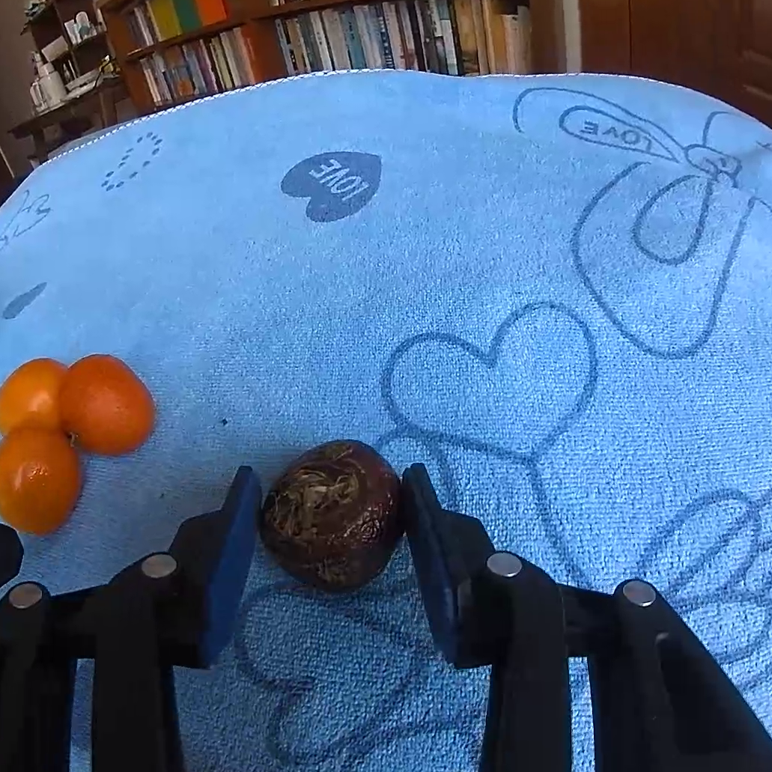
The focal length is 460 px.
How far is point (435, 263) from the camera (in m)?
0.19
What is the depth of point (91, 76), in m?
1.64
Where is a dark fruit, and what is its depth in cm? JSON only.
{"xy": [332, 513], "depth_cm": 10.6}
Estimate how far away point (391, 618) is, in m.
0.11
